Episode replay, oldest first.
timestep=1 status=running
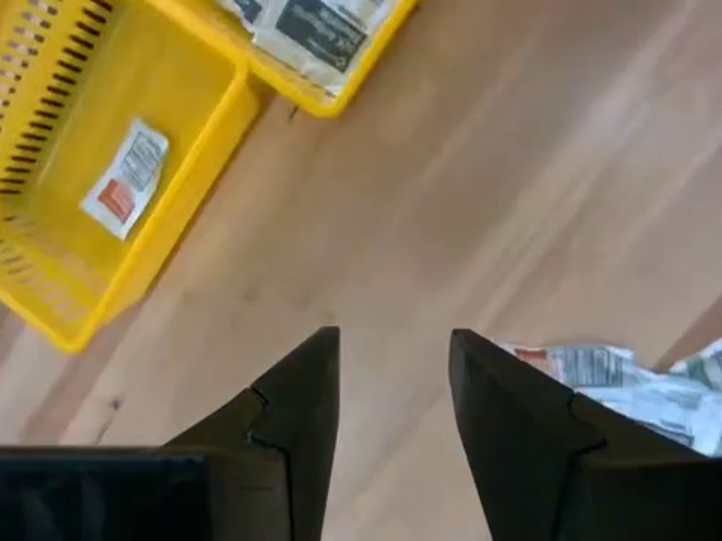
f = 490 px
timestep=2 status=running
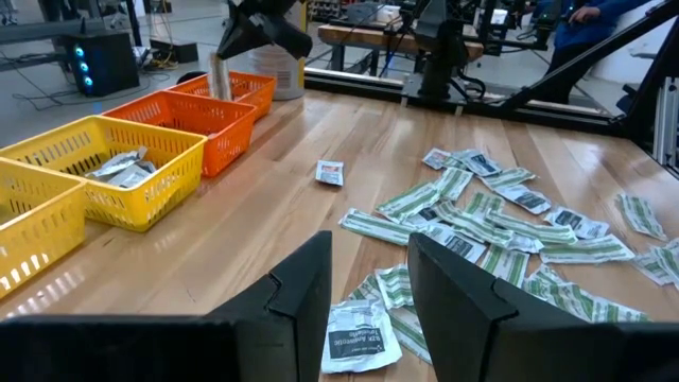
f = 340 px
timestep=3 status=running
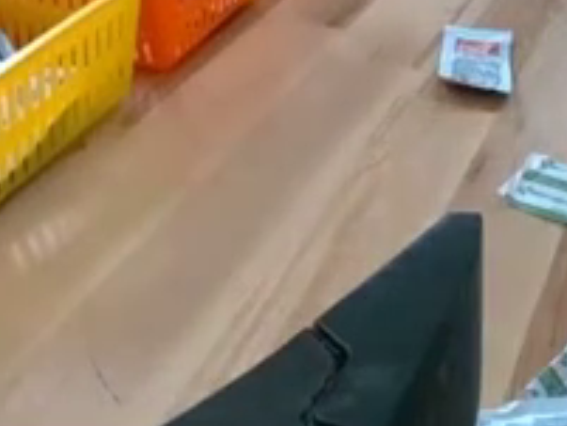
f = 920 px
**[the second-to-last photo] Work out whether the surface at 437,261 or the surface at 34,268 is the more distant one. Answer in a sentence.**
Comparing how far the surface at 437,261 and the surface at 34,268 are from the camera, the farther is the surface at 34,268.

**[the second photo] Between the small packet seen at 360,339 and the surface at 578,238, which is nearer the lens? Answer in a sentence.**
Of the surface at 578,238 and the small packet seen at 360,339, the camera is closer to the small packet seen at 360,339.

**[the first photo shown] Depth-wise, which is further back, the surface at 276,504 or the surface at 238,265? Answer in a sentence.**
Given the surface at 276,504 and the surface at 238,265, the farther one from the lens is the surface at 238,265.

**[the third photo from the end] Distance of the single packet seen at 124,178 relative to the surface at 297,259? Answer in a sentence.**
The distance of the surface at 297,259 from the single packet seen at 124,178 is about 102 mm.

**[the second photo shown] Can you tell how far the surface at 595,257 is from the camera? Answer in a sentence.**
Looking through the camera, the surface at 595,257 is about 331 mm away.

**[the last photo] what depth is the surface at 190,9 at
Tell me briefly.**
The surface at 190,9 sits 416 mm from the camera.

